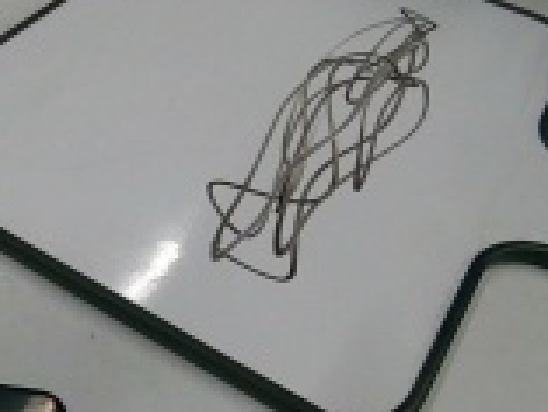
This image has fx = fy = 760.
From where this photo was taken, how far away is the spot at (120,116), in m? 0.227 m.
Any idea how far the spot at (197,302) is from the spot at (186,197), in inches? 1.4 in.
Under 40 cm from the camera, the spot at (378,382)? Yes.
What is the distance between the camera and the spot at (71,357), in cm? 16.7 cm.
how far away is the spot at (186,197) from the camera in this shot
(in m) 0.207 m.
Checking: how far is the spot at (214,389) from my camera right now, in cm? 16.9 cm.
